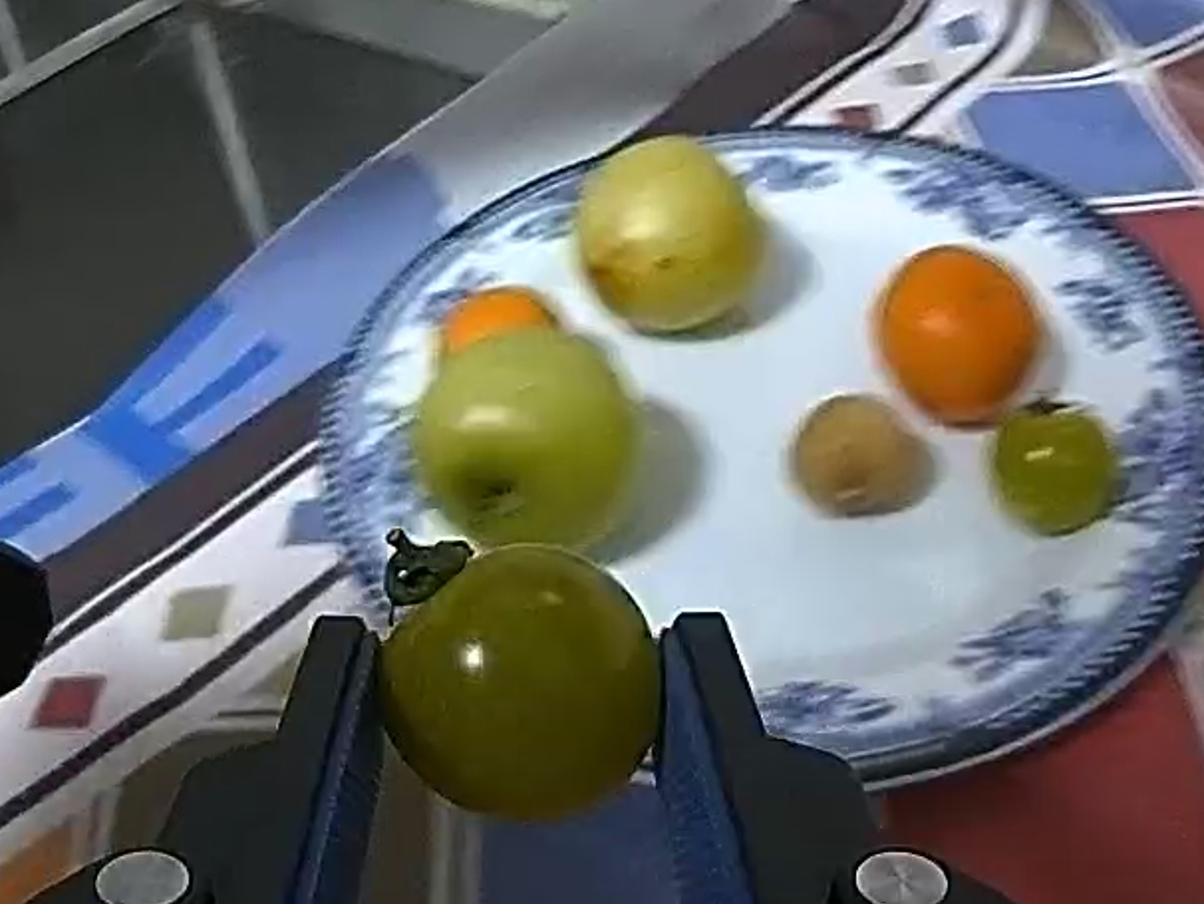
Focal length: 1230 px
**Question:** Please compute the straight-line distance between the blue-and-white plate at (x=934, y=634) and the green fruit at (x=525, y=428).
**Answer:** roughly 3.6 inches

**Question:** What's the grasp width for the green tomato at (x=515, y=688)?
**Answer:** roughly 1.0 inches

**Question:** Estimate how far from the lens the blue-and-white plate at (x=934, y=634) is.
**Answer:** roughly 9.0 inches

